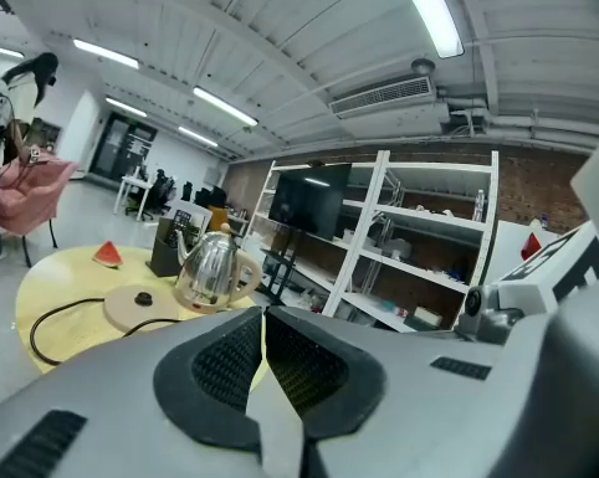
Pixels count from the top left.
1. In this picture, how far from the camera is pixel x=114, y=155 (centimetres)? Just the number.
329.0
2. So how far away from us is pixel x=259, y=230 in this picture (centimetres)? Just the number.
324.2
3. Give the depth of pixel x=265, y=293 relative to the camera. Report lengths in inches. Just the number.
90.0
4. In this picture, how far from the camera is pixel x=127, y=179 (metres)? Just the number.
2.509
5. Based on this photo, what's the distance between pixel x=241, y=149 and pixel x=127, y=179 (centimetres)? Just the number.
344.1
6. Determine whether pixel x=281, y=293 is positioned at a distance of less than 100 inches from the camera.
yes
